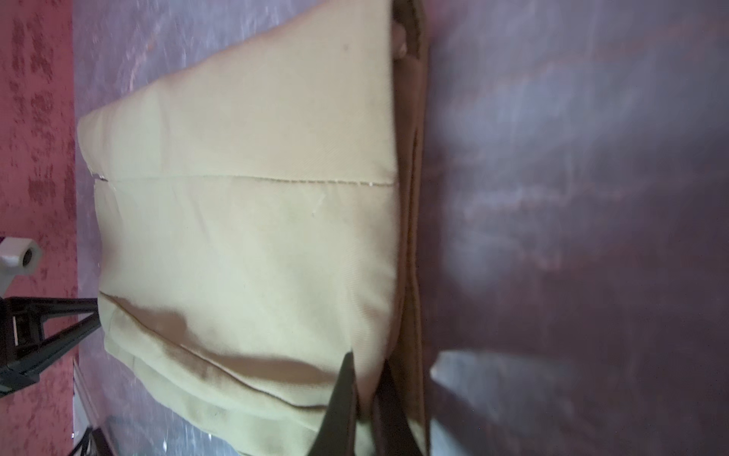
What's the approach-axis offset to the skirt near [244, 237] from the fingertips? 3 cm
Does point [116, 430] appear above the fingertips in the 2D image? no
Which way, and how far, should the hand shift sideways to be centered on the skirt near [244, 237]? left by 5 cm
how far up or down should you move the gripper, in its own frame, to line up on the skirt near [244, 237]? up by 3 cm
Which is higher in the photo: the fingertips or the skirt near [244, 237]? the skirt near [244, 237]
